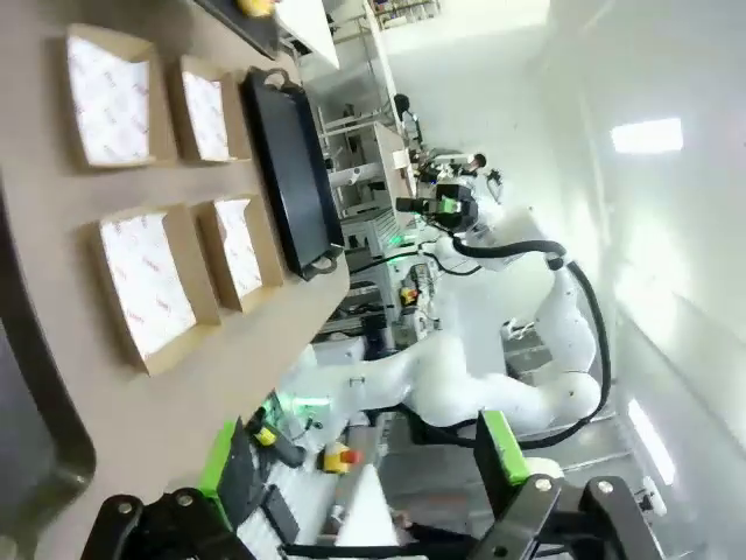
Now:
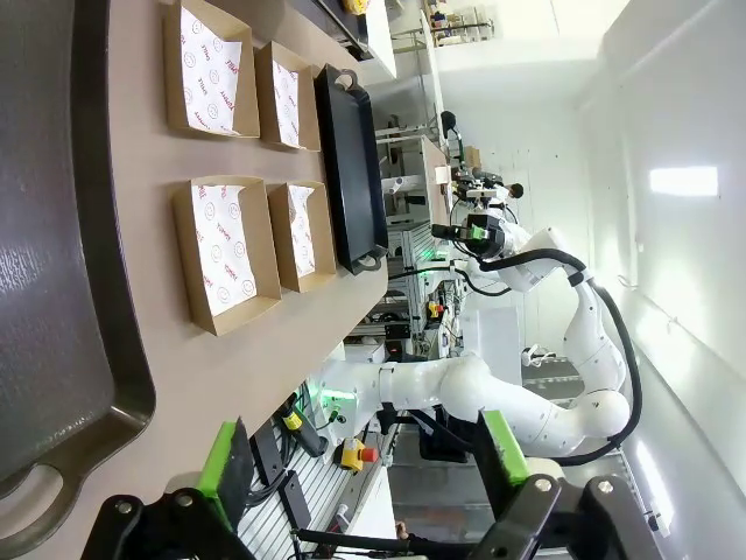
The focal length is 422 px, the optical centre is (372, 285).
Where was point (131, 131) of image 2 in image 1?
[34, 180]
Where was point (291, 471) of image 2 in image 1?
[272, 486]
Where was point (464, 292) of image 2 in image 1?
[438, 273]
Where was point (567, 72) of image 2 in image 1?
[517, 42]
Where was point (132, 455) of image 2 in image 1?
[84, 510]
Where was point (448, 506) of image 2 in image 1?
[449, 488]
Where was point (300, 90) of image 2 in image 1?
[224, 99]
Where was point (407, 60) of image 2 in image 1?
[354, 47]
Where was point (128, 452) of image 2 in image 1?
[80, 507]
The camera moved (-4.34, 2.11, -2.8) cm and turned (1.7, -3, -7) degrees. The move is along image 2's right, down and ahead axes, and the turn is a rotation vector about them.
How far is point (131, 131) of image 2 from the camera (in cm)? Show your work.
Same point in image 1: (34, 180)
Lens distortion: too large to triangulate
Estimated depth ≈ 29.8 cm
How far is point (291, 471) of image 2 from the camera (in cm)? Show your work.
Same point in image 1: (272, 486)
Lens distortion: too large to triangulate
Estimated depth ≈ 79.3 cm
